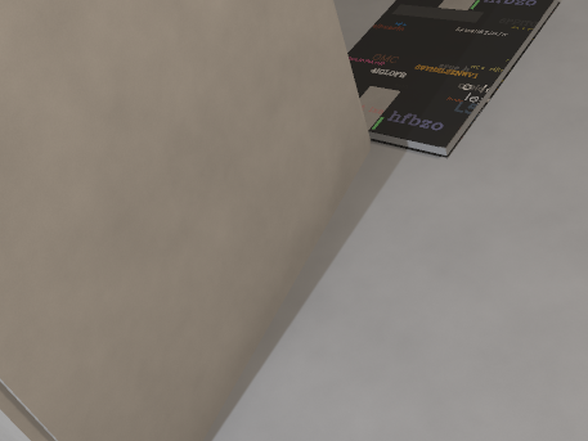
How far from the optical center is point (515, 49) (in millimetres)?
675

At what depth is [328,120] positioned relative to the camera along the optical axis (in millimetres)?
575

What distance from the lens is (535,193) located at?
567 mm

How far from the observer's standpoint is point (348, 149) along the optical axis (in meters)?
0.613

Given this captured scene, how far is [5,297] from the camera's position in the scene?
0.331m

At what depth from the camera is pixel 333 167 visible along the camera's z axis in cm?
59.6

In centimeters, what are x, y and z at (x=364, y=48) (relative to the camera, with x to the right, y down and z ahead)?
(7.1, -17.4, 74.2)

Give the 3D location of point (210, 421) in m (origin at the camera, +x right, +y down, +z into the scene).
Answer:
(-0.056, 0.133, 0.498)

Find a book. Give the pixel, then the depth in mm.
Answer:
[441, 59], 694 mm

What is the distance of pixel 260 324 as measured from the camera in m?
0.535

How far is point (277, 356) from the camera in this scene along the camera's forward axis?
1.724 feet
